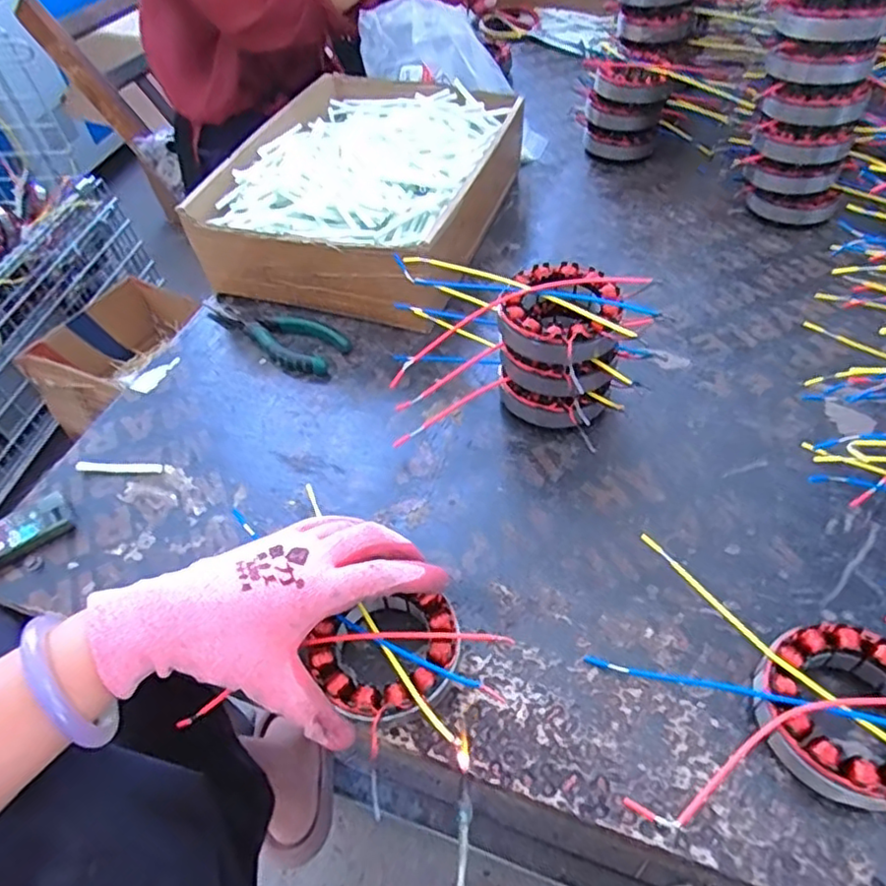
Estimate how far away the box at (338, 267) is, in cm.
66.5
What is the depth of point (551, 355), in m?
0.43
